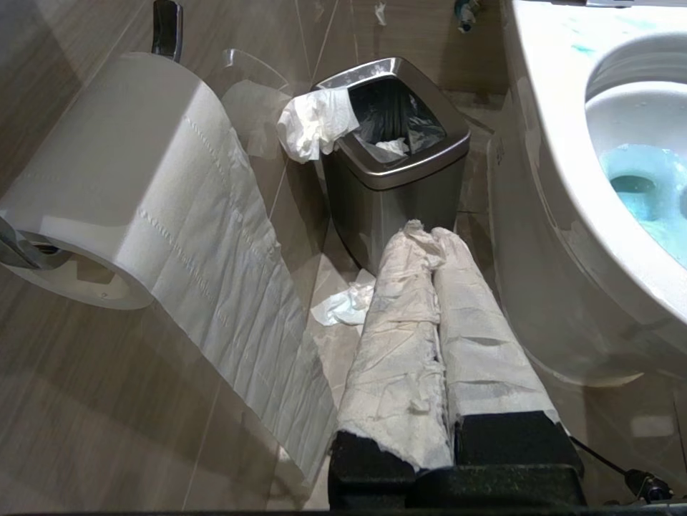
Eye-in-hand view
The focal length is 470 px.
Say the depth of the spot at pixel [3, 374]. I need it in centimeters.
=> 27.5
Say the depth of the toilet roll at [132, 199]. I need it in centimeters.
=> 21.2
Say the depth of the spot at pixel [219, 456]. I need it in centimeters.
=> 55.0
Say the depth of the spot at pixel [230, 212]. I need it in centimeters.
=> 28.0
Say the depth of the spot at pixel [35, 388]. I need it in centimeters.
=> 29.6
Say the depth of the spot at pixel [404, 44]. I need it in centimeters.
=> 108.1
